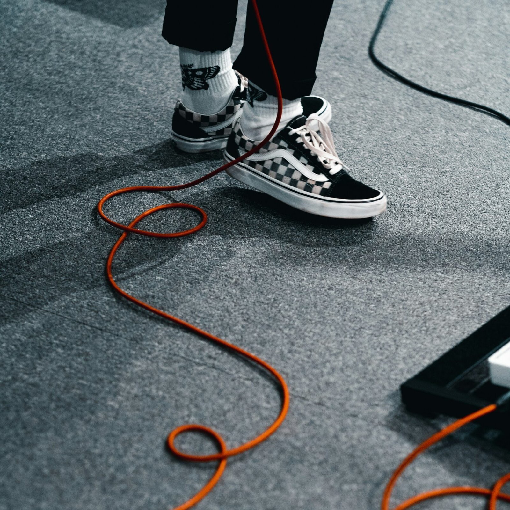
> What's the actual width across the white crew sock at (x=206, y=79)? Reply in plain English.
In reality, the white crew sock at (x=206, y=79) is 9 centimeters wide.
> The length of the black and white checkered sneaker at (x=304, y=170) is what? Reply in plain English.
The true length of the black and white checkered sneaker at (x=304, y=170), not its pixel size, is 26 centimeters.
> What's the distance from my viewpoint to the sneaker black suede toe cap at (x=350, y=188)? Reply in plain English.
The sneaker black suede toe cap at (x=350, y=188) sits 134 centimeters from the camera.
> How far back from the lens is the black and white checkered sneaker at (x=304, y=170)? Reply in plain English.
From where the picture was taken, the black and white checkered sneaker at (x=304, y=170) is about 136 centimeters away.
